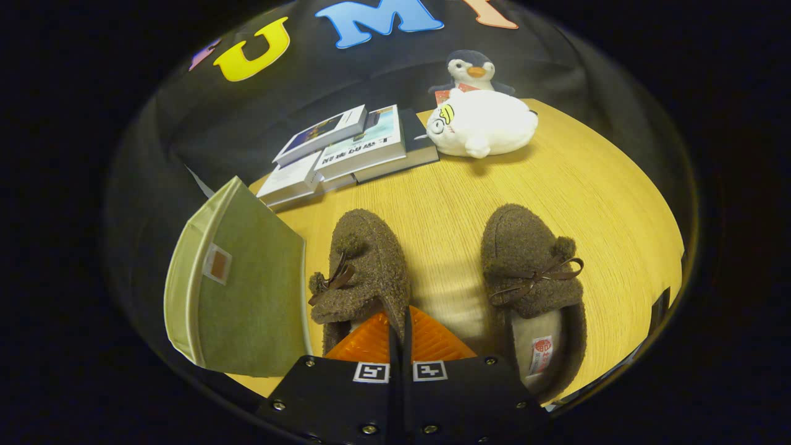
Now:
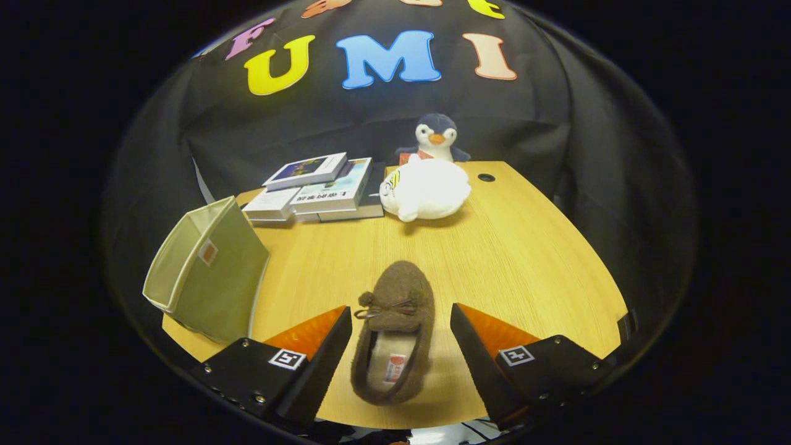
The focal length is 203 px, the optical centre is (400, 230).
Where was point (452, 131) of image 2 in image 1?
[490, 64]
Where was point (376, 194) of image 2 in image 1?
[422, 136]
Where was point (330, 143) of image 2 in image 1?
[339, 104]
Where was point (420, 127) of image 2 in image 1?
[453, 62]
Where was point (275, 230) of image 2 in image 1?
[303, 209]
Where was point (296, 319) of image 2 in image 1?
hidden
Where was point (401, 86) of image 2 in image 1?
[403, 37]
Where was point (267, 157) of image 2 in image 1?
[270, 136]
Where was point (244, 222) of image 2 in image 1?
[259, 208]
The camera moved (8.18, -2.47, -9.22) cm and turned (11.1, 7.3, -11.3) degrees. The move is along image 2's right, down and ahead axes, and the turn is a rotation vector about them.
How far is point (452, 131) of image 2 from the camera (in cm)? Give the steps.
Same point in image 1: (490, 64)
Lens distortion: too large to triangulate
Estimated depth ≈ 41.4 cm
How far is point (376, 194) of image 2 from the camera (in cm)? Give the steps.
Same point in image 1: (422, 136)
Lens distortion: too large to triangulate
Estimated depth ≈ 47.0 cm
